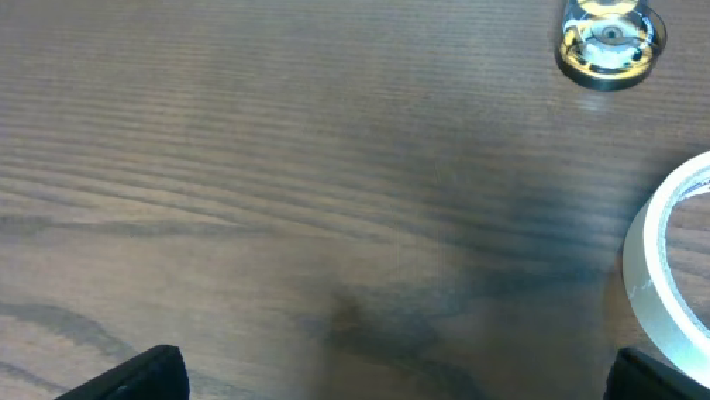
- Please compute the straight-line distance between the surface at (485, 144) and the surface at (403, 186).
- 0.043 meters
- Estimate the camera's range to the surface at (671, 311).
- 0.136 meters
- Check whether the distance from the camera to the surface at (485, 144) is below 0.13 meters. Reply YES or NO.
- NO
